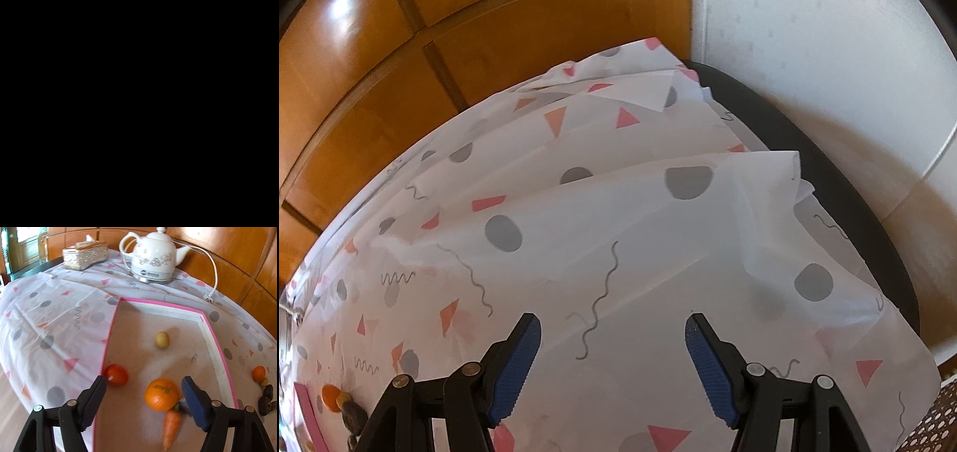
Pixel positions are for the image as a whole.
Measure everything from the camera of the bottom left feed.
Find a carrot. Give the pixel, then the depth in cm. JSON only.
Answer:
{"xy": [170, 429], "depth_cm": 11.4}

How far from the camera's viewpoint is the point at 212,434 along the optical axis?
0.140 ft

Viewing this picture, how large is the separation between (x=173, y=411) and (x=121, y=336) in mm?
140

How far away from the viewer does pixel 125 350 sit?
19.5 cm

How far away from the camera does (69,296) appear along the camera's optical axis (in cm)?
28.0

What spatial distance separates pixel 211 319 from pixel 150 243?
28.2cm

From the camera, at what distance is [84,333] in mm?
209

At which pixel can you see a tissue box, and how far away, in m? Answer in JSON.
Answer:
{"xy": [85, 254], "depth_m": 0.371}

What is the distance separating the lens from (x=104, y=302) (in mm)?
273

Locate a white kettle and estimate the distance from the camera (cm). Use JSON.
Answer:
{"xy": [154, 261], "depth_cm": 31.9}

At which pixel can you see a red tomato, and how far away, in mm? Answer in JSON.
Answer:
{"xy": [116, 375], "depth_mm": 143}

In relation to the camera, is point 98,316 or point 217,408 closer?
point 217,408

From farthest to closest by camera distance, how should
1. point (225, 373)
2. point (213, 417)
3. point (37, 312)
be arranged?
point (37, 312)
point (225, 373)
point (213, 417)

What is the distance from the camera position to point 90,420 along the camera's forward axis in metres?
0.068

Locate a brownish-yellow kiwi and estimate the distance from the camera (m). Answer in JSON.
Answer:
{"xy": [162, 340], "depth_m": 0.195}

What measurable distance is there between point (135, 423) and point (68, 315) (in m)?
0.234

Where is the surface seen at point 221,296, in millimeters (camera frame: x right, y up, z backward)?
(312, 167, -385)

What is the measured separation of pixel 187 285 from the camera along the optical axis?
41.5 cm

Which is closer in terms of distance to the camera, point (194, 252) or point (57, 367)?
point (57, 367)

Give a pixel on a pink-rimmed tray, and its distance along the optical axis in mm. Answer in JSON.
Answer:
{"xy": [215, 343], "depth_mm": 203}

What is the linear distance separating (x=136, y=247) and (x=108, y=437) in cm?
45.3

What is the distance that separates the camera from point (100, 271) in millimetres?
384

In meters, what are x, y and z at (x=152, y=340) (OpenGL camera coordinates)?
(0.024, -0.002, -0.216)
